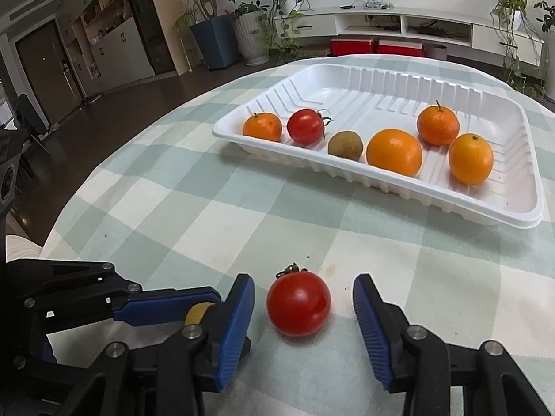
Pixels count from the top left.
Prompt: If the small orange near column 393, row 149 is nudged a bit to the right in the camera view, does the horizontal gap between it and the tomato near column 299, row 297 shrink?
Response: No

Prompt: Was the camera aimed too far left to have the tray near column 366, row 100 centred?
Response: Yes

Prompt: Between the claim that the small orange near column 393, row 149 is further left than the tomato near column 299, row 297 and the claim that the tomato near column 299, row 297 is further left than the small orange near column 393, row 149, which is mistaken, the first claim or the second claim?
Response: The first claim

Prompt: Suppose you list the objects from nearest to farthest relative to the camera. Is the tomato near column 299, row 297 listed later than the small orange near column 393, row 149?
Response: No

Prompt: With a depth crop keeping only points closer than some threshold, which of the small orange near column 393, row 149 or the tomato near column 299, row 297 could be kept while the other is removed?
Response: The tomato

